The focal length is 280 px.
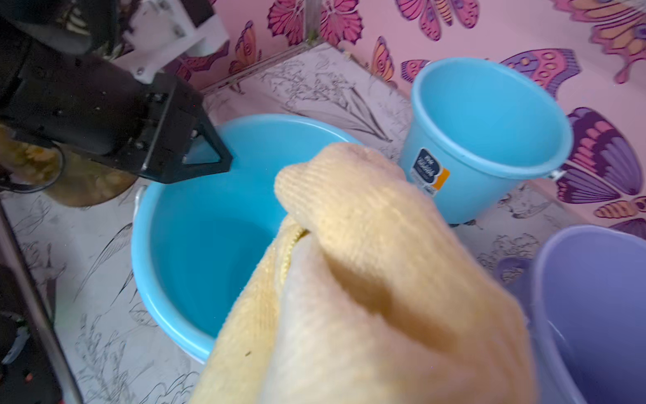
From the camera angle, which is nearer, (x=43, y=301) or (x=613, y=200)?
(x=43, y=301)

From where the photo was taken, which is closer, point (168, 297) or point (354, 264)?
point (354, 264)

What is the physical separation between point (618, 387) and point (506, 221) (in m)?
0.244

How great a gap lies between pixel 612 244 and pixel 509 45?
35.2cm

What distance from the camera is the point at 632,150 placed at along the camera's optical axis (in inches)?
16.35

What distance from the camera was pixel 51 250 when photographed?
1.389 ft

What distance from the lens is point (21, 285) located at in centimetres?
39.6

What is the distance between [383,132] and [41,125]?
521mm

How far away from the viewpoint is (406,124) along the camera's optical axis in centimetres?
60.3

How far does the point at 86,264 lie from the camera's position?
0.416 meters

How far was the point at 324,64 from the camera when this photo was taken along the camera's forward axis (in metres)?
0.694

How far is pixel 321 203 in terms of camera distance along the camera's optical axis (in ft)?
0.245

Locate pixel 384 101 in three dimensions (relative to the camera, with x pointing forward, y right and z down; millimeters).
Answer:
(638, 146, -222)

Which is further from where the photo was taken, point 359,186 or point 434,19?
point 434,19

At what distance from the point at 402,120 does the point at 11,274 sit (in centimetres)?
68.1

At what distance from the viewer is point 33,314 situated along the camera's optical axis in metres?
0.382

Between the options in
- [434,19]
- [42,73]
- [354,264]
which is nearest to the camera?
[354,264]

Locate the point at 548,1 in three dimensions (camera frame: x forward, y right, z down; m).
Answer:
(0.396, 0.351, -0.290)

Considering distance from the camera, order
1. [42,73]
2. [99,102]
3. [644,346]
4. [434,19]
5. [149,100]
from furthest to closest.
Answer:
[434,19]
[644,346]
[149,100]
[99,102]
[42,73]

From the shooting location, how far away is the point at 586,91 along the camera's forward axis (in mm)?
419

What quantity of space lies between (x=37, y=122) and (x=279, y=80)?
538 mm

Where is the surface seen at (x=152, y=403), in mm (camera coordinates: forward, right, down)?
(342, -194, 215)

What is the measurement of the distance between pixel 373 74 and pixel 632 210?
0.569 m
